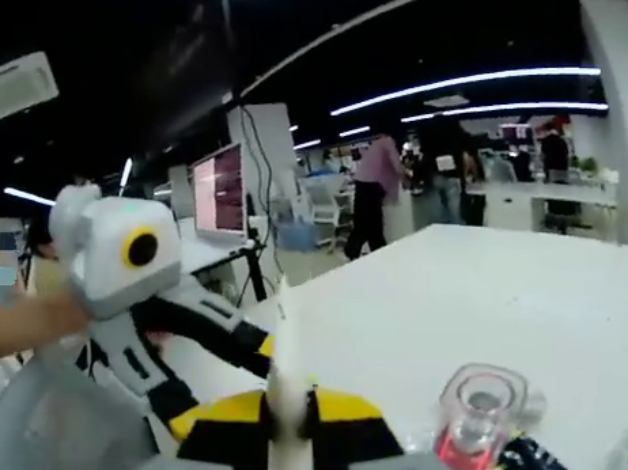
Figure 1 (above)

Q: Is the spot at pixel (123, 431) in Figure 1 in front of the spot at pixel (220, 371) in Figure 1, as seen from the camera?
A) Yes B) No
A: A
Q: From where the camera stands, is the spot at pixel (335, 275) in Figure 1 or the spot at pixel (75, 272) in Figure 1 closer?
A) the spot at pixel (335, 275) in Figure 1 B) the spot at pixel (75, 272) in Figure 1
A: B
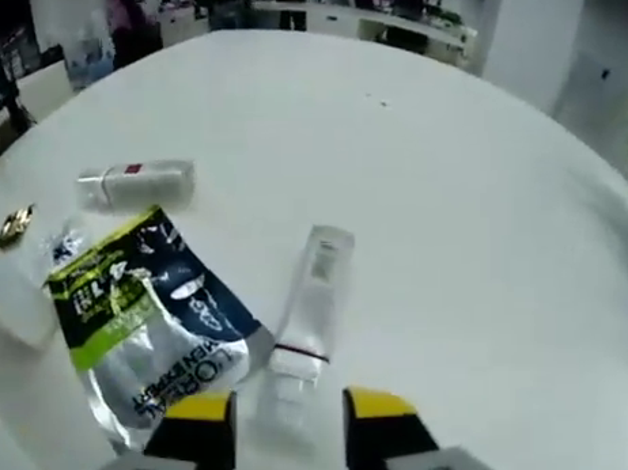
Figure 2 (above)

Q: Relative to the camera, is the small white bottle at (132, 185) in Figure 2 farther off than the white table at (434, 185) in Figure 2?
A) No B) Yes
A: A
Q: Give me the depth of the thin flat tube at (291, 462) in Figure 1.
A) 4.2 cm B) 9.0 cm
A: B
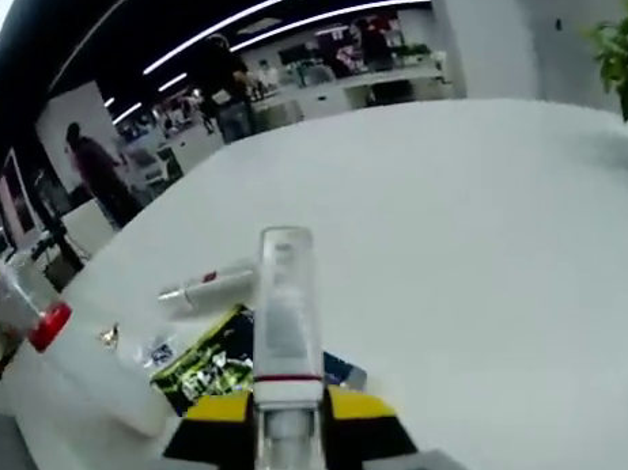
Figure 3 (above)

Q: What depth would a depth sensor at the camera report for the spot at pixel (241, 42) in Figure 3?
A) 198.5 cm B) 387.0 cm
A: B
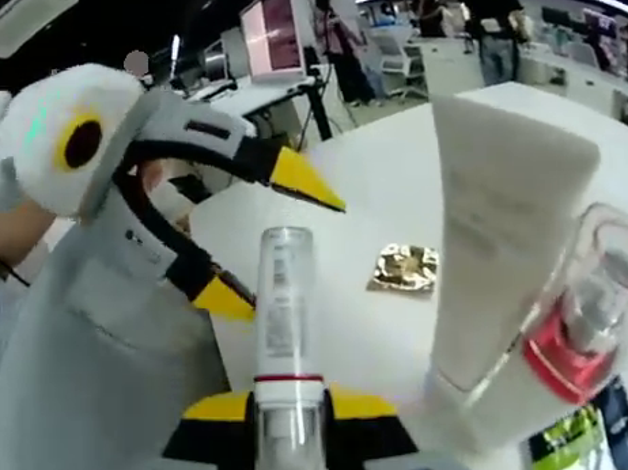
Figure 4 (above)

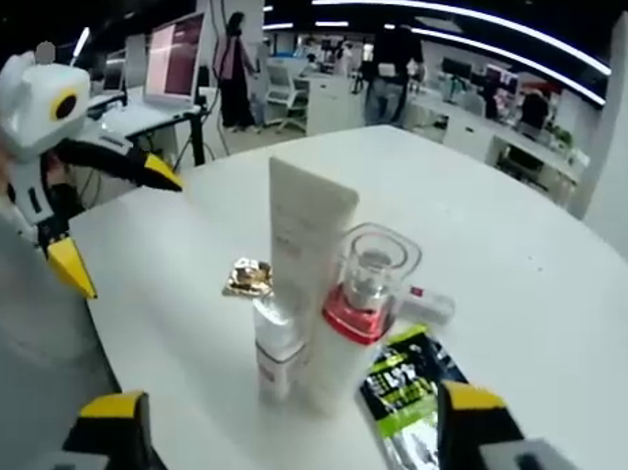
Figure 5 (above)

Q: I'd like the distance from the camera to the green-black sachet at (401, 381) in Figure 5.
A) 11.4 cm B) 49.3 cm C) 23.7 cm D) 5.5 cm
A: C
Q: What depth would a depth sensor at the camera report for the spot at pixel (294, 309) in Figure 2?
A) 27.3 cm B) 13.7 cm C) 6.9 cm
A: B
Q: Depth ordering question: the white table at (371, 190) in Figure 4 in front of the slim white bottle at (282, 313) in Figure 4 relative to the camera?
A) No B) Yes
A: A
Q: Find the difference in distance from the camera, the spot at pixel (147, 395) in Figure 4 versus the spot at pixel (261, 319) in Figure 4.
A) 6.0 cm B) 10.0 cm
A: B
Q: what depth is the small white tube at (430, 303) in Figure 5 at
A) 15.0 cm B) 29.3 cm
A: B
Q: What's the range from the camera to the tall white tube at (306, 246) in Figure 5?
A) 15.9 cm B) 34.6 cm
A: A
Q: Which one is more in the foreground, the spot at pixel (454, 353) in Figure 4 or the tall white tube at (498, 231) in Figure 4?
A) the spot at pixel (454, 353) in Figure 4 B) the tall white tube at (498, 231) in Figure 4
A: B
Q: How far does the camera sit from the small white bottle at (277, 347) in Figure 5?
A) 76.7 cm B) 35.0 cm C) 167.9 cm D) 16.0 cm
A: D
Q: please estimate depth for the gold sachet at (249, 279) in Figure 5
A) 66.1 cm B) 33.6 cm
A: B
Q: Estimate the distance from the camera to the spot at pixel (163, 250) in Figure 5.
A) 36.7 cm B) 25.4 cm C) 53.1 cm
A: A
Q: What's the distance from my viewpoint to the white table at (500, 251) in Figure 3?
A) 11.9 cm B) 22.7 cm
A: B
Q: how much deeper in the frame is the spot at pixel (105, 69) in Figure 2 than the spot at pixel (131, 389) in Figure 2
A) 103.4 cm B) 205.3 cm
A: B
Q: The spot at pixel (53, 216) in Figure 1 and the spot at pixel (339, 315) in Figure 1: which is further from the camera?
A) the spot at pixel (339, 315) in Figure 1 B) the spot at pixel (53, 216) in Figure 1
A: A
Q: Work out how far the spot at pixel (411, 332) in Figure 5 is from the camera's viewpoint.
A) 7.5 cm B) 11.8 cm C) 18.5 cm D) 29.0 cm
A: D
